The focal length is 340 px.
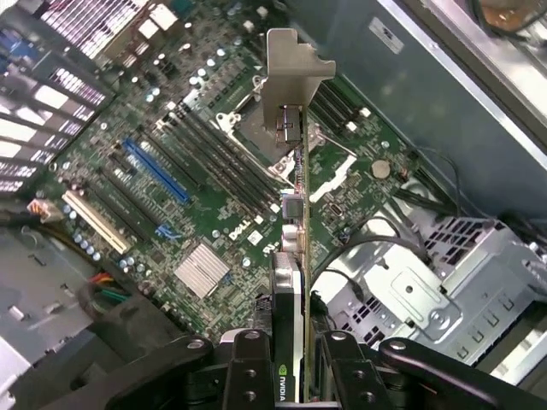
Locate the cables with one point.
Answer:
(381, 239)

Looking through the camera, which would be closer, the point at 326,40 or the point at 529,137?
the point at 529,137

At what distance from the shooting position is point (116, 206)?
35.8cm

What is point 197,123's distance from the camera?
0.354 meters

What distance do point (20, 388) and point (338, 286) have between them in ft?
0.946

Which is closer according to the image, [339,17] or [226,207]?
[339,17]

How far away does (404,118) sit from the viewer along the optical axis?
0.324m

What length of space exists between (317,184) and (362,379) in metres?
0.290

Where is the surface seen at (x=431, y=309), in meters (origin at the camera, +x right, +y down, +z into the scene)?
(0.134, 0.086, 0.283)

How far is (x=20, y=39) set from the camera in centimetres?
23.5

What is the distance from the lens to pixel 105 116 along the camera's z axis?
14.04 inches

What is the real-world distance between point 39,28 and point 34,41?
0.036ft

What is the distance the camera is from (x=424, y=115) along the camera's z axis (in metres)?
0.292

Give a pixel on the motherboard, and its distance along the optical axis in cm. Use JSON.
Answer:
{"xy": [232, 226], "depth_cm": 36.0}

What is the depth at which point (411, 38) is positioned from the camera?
21.9 cm

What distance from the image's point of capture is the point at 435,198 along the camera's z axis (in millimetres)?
379

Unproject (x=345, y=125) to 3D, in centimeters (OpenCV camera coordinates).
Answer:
(7.7, -8.8, 35.4)

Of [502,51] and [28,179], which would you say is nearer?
[28,179]

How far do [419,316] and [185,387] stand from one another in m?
0.245
